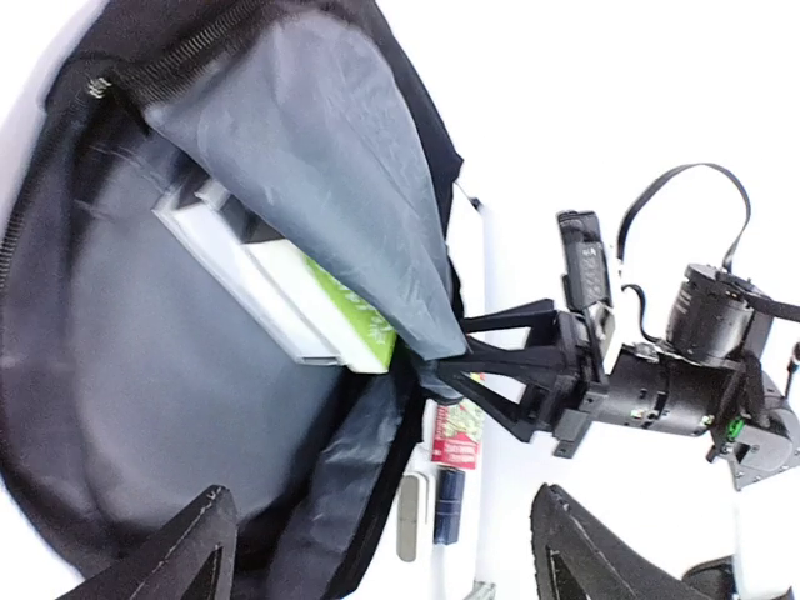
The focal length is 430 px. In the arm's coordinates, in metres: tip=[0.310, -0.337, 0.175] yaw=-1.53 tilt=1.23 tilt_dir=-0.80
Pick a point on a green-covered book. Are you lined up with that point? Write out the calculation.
Green-covered book: at (330, 318)
Going straight down, the gripper lands at: (104, 440)
Offset right in the picture: about 0.109 m
Offset up in the picture: about 0.072 m
Picture right, in the arm's axes = (cos(yaw), sin(yaw)) = (cos(-1.53), sin(-1.53)) = (0.041, -0.999)
Picture up, in the arm's axes = (-sin(yaw), cos(yaw)) = (0.999, 0.041)
Move = offset right * picture right + offset up * picture up = 0.109 * (0.041, -0.999) + 0.072 * (0.999, 0.041) = (0.076, -0.106) m
Target = tip + move = (0.310, -0.337) + (0.076, -0.106) = (0.386, -0.443) m
Distance to move = sqrt(0.076^2 + (-0.106)^2) = 0.130 m
Lined up (within 0.02 m)? 0.130 >= 0.02, so no
